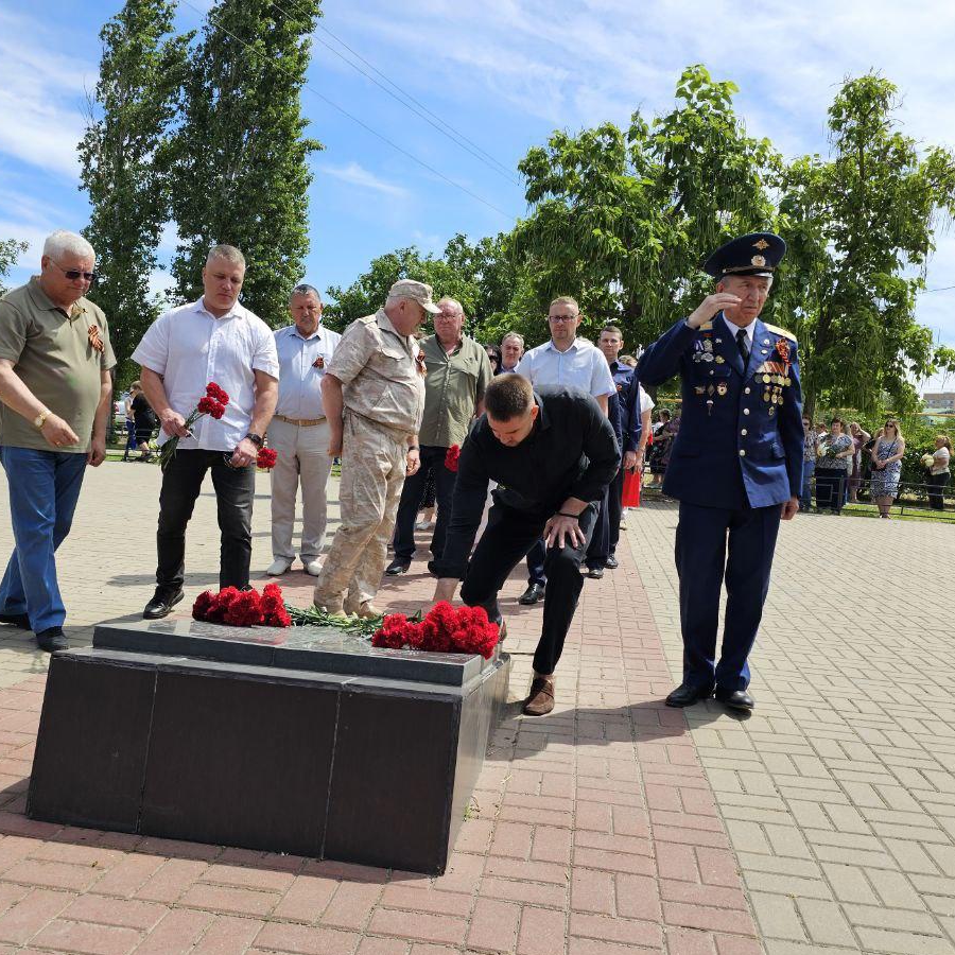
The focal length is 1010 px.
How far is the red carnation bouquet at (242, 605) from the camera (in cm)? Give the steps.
Endpoints: (191, 614), (289, 615)
Real size ≈ 37.0 cm
Apparent size = √((289 − 191)² + (615 − 614)²) = 98 px
Depth = focal length × real size / apparent size = 1010 × 37.0 / 98 = 381.3 cm
